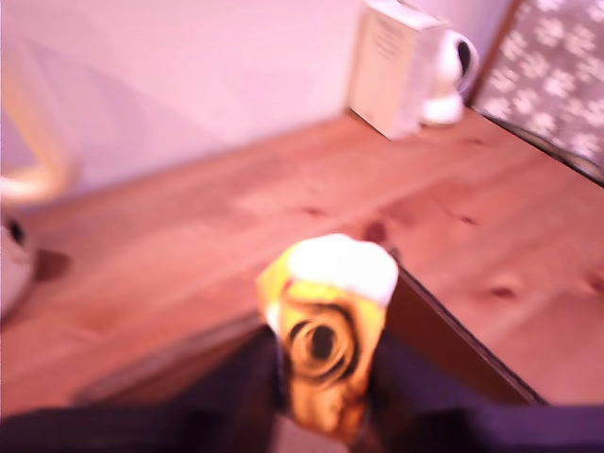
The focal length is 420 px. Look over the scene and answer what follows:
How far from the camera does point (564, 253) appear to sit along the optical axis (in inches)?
17.88

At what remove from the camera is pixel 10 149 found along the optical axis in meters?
0.37

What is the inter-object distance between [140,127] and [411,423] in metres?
0.44

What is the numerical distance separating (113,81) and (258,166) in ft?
0.60

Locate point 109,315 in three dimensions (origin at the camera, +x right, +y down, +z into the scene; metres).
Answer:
(-0.167, 0.073, 0.366)

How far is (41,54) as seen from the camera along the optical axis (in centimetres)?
35.3

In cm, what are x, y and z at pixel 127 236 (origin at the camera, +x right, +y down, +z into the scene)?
(-17.8, 0.6, 43.0)

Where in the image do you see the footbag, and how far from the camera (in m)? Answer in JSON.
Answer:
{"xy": [326, 342], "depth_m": 0.095}

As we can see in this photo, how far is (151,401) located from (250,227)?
7.63 inches

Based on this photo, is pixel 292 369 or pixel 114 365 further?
pixel 114 365

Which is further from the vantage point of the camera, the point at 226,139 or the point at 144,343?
the point at 226,139

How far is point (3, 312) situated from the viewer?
34.9 cm

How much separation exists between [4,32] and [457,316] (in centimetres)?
38.8

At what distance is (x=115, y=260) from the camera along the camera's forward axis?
0.41 metres

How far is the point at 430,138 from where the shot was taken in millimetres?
593

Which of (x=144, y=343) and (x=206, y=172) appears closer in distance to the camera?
(x=144, y=343)

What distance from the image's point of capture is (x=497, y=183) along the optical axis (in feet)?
1.74

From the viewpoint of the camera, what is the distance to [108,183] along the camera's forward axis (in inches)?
18.82
